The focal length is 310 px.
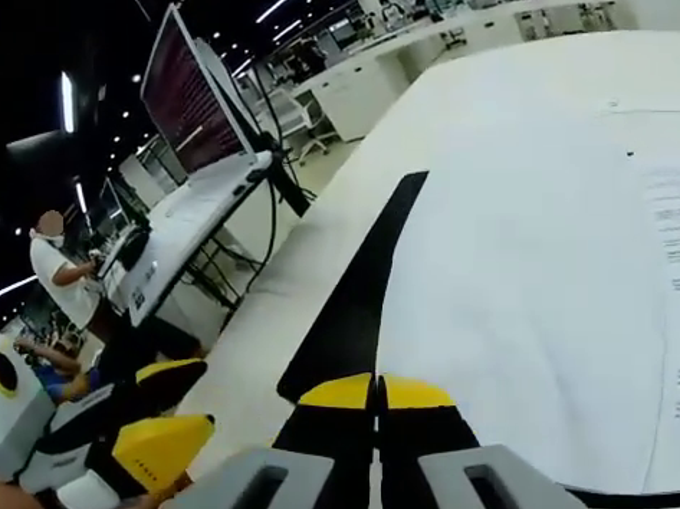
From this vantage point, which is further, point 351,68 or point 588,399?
point 351,68

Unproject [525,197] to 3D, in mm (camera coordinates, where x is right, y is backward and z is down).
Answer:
(175, -246, -54)

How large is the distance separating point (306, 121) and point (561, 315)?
3018 mm

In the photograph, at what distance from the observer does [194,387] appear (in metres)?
0.34

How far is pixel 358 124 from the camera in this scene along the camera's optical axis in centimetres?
253.4

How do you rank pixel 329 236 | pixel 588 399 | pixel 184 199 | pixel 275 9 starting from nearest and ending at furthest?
pixel 588 399, pixel 329 236, pixel 184 199, pixel 275 9

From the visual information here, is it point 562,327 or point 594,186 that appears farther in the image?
point 594,186

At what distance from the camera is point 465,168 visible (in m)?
0.34

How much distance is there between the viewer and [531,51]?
1.760ft

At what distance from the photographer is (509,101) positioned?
40.2cm

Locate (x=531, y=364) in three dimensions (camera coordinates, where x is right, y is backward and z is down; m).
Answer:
(0.114, -0.150, 0.069)

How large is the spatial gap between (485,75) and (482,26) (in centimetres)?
161.9

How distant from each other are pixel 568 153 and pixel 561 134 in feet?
0.16

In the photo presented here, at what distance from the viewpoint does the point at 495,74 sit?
1.724 feet

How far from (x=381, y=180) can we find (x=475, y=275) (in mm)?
246

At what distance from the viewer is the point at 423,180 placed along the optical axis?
371mm

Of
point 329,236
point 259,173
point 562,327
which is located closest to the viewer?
point 562,327

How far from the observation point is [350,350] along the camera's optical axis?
25.0 cm

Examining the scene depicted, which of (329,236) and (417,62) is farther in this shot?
(417,62)

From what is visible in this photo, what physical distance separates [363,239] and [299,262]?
0.10 m

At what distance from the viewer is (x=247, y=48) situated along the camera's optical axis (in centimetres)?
455.6

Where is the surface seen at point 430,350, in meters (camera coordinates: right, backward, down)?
(0.064, -0.204, 0.069)

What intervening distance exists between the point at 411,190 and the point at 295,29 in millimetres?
6140
